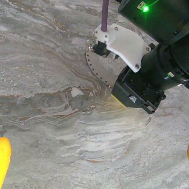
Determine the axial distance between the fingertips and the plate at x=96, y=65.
265 millimetres.

